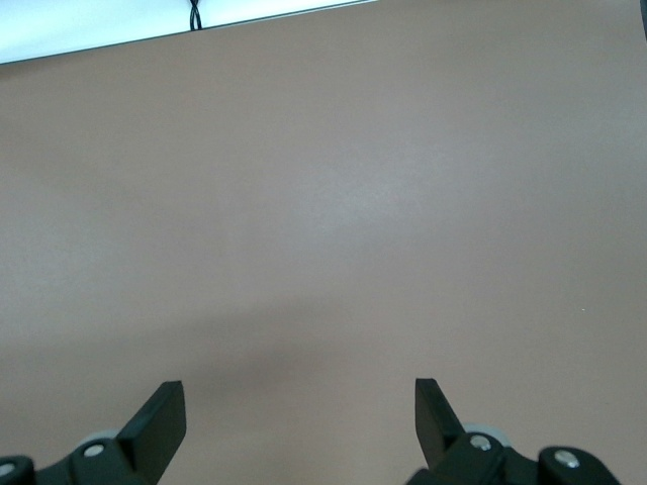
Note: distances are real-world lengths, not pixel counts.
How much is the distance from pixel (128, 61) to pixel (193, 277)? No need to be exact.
377mm
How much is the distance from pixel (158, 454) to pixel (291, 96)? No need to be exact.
613mm
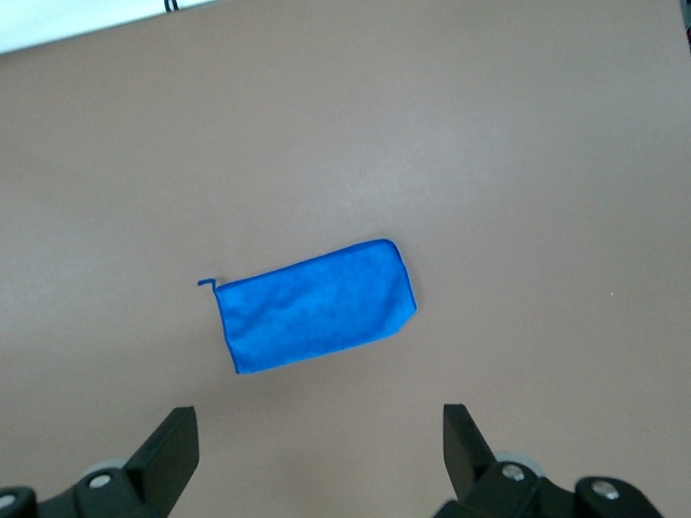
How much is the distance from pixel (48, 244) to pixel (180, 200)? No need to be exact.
220mm
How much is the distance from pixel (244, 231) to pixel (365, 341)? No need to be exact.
255mm
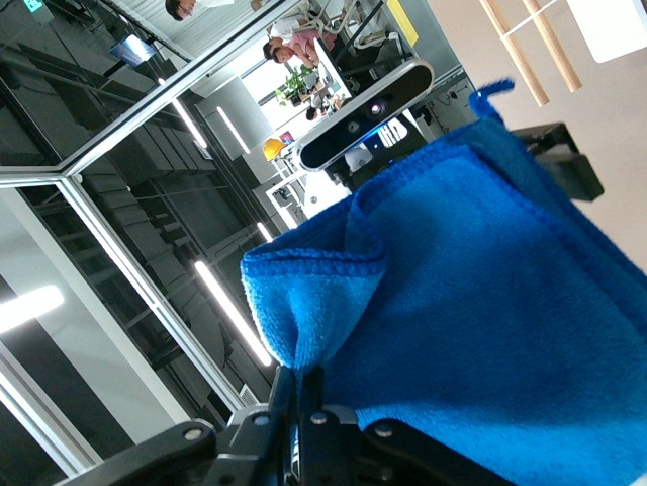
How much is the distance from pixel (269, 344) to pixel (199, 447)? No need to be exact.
46mm
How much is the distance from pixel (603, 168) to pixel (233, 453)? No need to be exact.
899mm
